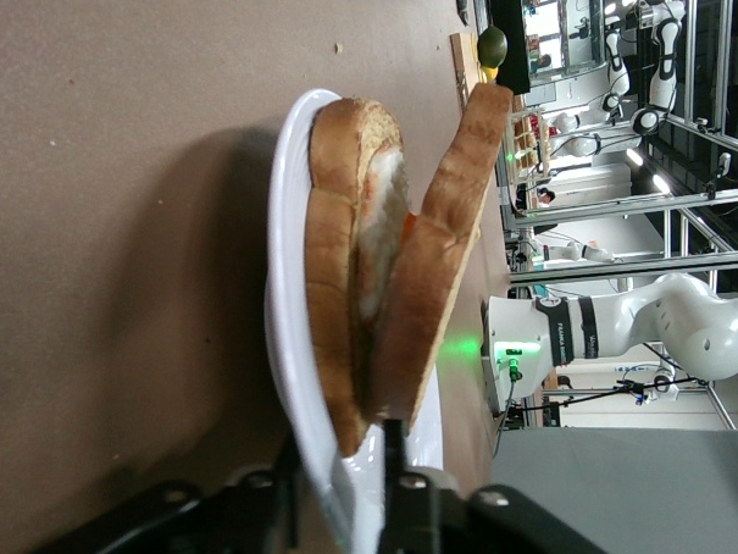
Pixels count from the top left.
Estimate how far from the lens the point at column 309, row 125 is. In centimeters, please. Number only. 17.2
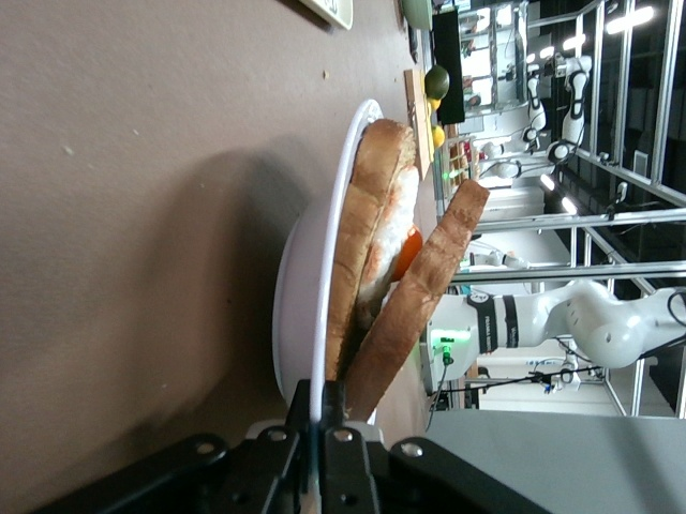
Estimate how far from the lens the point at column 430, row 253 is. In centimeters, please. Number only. 16.7
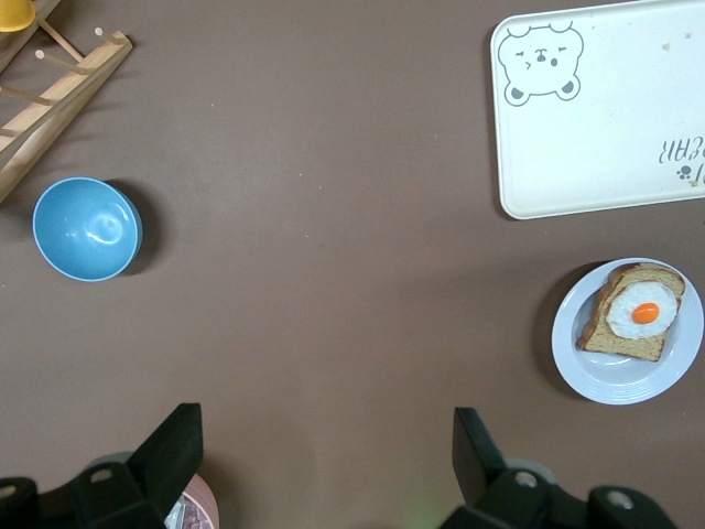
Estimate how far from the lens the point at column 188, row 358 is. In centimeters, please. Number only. 63.4
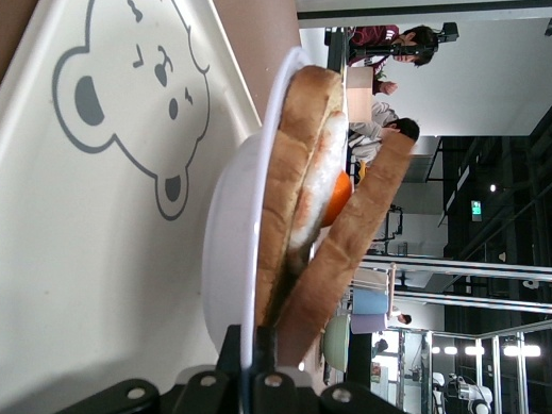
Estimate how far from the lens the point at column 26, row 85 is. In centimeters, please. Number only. 11.7
